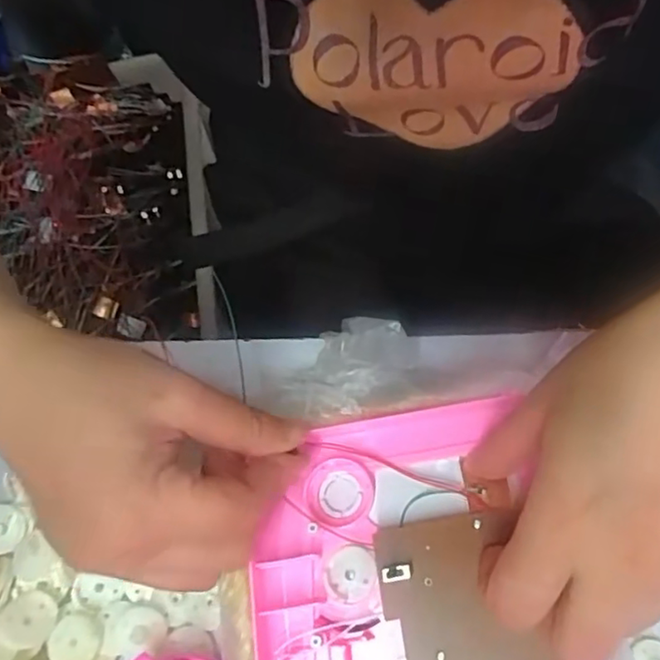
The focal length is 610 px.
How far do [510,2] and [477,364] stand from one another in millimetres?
183

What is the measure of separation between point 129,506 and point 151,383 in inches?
1.74

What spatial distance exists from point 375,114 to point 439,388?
0.408 ft

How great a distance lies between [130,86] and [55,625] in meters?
0.646

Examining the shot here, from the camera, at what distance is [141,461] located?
21.9 centimetres

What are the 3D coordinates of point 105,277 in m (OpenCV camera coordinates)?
(-0.228, -0.054, 0.668)

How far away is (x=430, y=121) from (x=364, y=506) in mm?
172

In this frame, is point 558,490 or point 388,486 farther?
point 388,486

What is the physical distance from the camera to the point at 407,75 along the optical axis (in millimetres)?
216

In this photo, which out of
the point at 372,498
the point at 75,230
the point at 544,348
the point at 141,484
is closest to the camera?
the point at 141,484

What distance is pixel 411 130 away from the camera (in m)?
0.257

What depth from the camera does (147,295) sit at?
0.663 m

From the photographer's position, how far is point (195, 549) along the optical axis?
227mm

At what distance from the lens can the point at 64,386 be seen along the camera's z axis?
23.2 centimetres

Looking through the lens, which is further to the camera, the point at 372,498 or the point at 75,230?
the point at 75,230

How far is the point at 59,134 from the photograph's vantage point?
2.317ft

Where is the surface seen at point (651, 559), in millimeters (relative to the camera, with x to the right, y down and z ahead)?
(105, 75, 186)

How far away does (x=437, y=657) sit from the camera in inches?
9.48

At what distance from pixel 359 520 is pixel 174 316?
1.488ft

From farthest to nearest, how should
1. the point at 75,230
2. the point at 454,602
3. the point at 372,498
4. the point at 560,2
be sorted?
the point at 75,230, the point at 372,498, the point at 454,602, the point at 560,2

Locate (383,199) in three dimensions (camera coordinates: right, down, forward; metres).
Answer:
(0.035, -0.082, 0.381)

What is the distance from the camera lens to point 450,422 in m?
0.279

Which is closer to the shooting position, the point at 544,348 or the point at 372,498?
the point at 372,498
